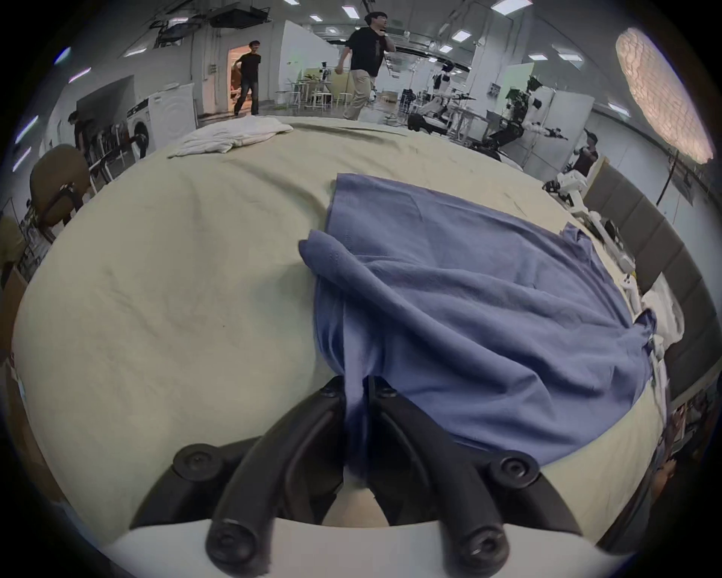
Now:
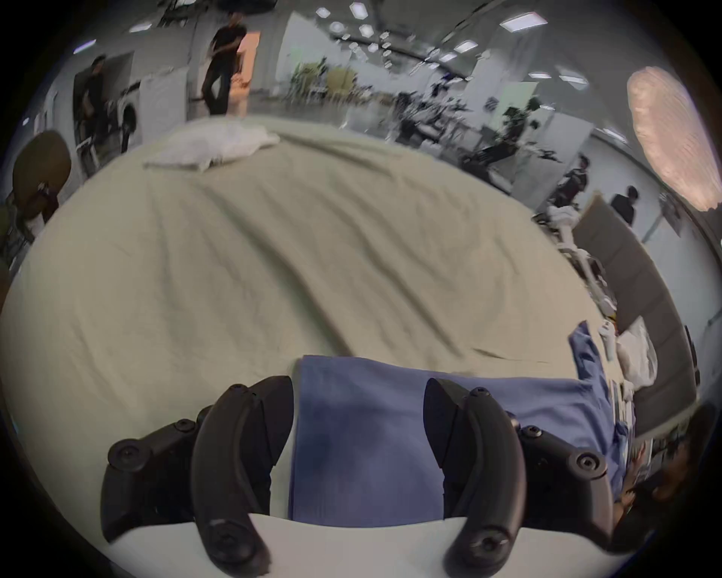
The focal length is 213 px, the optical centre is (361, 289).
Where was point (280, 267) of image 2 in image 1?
[302, 196]
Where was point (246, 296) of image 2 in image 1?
[272, 213]
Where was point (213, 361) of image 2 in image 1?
[237, 255]
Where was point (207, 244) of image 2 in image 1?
[237, 189]
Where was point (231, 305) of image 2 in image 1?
[258, 220]
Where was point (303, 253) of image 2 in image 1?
[322, 187]
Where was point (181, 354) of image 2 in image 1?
[207, 255]
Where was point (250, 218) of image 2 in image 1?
[274, 172]
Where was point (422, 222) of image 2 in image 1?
[429, 174]
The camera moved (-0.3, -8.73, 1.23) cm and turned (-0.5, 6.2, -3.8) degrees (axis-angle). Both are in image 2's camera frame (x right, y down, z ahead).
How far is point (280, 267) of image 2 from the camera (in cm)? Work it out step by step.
In image 1: (302, 196)
Lens distortion: too large to triangulate
Estimated depth: about 19.1 cm
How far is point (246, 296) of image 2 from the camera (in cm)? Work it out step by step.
In image 1: (272, 213)
Lens distortion: too large to triangulate
Estimated depth: about 16.4 cm
